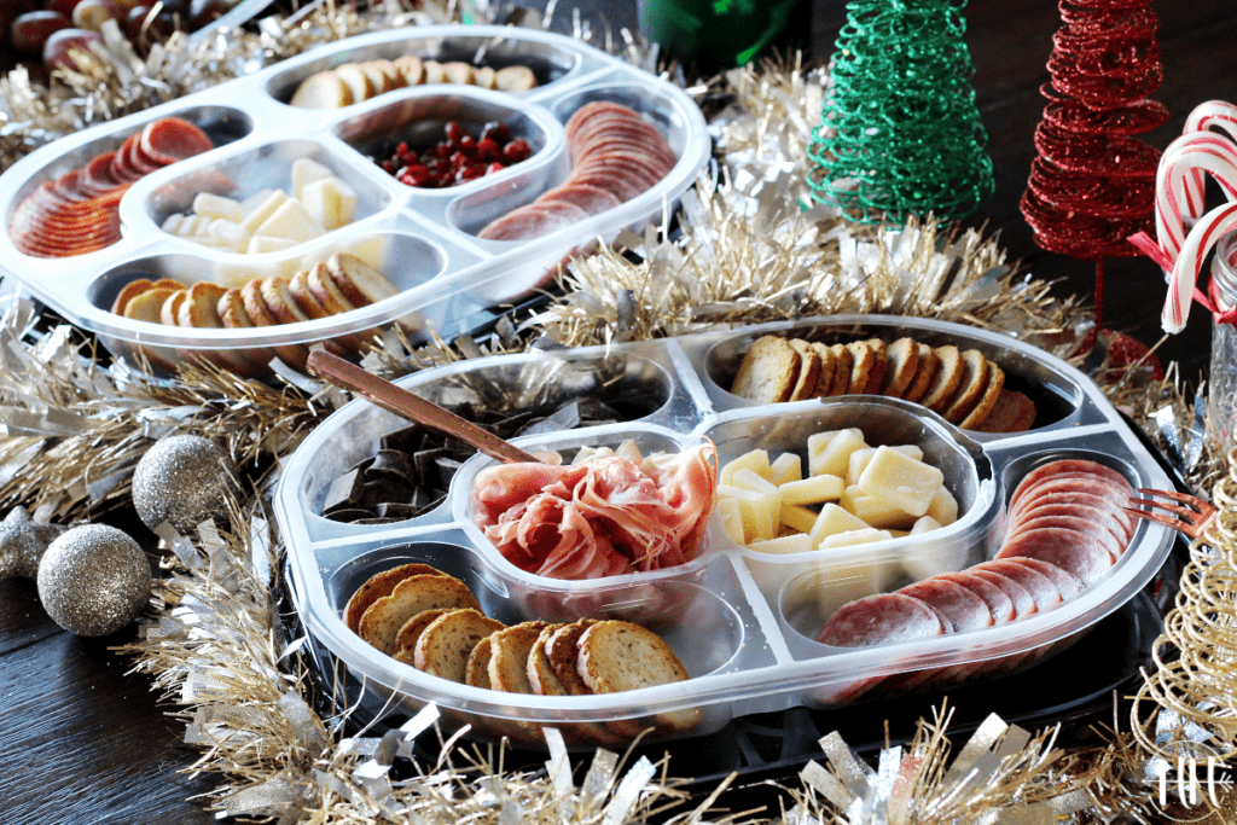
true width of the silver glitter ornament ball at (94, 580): 4.3 cm
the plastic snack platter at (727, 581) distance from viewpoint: 67.5 cm
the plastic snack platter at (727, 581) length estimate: 32.4 cm
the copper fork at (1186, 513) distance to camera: 67.0 cm
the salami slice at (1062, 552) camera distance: 68.3 cm
